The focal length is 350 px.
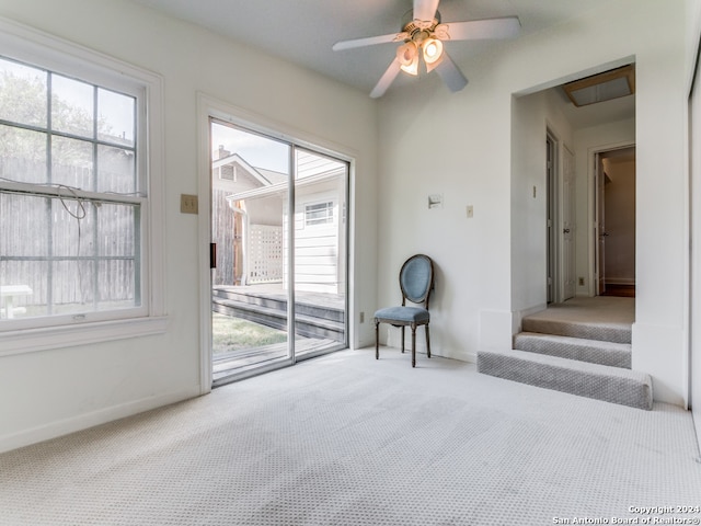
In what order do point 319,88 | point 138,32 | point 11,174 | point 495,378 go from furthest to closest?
point 319,88, point 495,378, point 138,32, point 11,174

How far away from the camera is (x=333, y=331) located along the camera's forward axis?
12.8 ft

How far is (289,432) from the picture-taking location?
77.8 inches

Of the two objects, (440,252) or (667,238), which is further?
(440,252)

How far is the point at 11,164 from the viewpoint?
1896 mm

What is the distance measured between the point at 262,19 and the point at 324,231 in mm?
2107

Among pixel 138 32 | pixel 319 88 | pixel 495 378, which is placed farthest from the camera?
pixel 319 88

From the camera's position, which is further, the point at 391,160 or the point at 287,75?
the point at 391,160

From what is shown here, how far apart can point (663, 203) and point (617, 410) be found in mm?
1373

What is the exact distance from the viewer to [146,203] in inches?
91.0

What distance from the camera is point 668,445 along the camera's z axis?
1.80 metres

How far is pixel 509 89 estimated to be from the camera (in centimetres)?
300

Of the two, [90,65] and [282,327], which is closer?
[90,65]

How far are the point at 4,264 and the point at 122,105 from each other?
1.16 m

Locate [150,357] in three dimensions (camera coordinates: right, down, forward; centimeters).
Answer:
(-132, 62, 233)

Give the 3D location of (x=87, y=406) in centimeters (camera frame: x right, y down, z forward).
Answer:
(-155, 84, 208)

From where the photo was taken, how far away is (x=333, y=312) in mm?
3926

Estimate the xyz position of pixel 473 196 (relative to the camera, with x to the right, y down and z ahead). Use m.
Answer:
(1.13, -0.61, 3.25)

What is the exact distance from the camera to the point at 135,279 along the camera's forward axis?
2330mm

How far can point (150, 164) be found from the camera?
2.31 meters

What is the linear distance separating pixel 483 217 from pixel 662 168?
1.23 m

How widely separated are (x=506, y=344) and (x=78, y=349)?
3084 mm

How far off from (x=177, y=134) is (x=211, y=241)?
0.78 m
